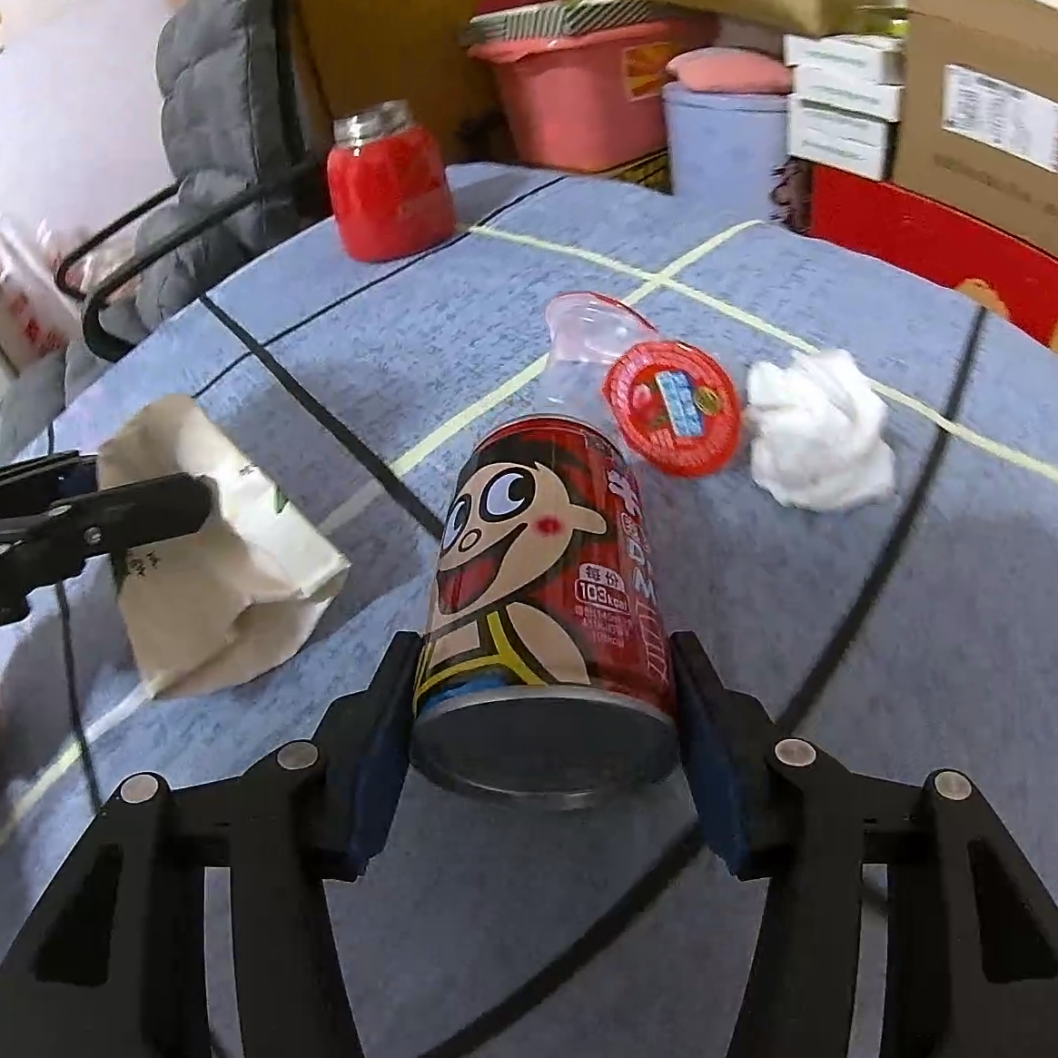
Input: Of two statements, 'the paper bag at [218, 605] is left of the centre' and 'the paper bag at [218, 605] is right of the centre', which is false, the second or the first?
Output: the second
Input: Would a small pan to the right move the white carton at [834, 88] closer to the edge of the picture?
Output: no
